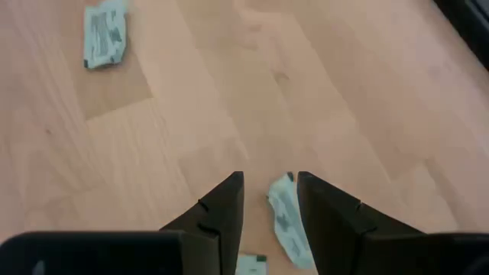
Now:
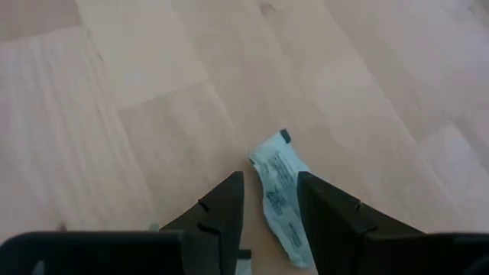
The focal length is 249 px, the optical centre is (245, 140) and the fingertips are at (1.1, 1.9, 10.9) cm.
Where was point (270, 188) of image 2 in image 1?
[280, 214]
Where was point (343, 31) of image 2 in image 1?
[339, 92]
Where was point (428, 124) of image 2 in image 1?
[402, 165]
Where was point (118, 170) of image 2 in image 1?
[179, 201]
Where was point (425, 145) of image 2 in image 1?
[398, 182]
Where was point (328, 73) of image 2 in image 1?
[325, 127]
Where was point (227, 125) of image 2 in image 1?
[250, 170]
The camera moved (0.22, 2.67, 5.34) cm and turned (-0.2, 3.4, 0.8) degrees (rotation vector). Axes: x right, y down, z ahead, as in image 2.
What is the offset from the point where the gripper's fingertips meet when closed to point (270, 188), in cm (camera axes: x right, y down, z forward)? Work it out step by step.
Same point in image 1: (280, 214)
Lens distortion: small
Corrected for the turn = (280, 214) rotated by (0.2, -3.4, -0.8) degrees = (266, 212)
Disparity in y = 212 − 188 = 24 px
Pixels from centre = 212 − 140 = 72 px
Depth = (focal length × move down − pixels from centre × move ahead) ÷ disparity = (249 × 2.67 − 72 × 5.34) ÷ 24 = (664.83 − 384.48) ÷ 24 = 280.35 ÷ 24 = 11.7 cm
Right of the camera = (x − centre x) × depth ÷ focal length = (270 − 245) × 11.7 ÷ 249 = 1.2 cm
Down from the camera = (y − centre y) × depth ÷ focal length = (188 − 140) × 11.7 ÷ 249 = 2.3 cm
Offset = (right, down, depth) − fingertips = (1.2, 2.3, 11.7) − (1.1, 1.9, 10.9) = (0.1, 0.4, 0.8) cm
Between the fingers? maybe
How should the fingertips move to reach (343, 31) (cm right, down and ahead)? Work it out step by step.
Same point in image 1: (339, 92)
Lens distortion: small
Corrected for the turn = (339, 92) rotated by (0.2, -3.4, -0.8) degrees = (322, 91)
Disparity in y = 91 − 31 = 60 px
Pixels from centre = 91 − 140 = -49 px
Depth = (focal length × move down − pixels from centre × move ahead) ÷ disparity = (249 × 2.67 − (-49) × 5.34) ÷ 60 = (664.83 − (-261.66)) ÷ 60 = 926.49 ÷ 60 = 15.4 cm
Right of the camera = (x − centre x) × depth ÷ focal length = (343 − 245) × 15.4 ÷ 249 = 6.1 cm
Down from the camera = (y − centre y) × depth ÷ focal length = (31 − 140) × 15.4 ÷ 249 = -6.7 cm
Offset = (right, down, depth) − fingertips = (6.1, -6.7, 15.4) − (1.1, 1.9, 10.9) = (5.0, -8.6, 4.5) cm
Between the fingers? no
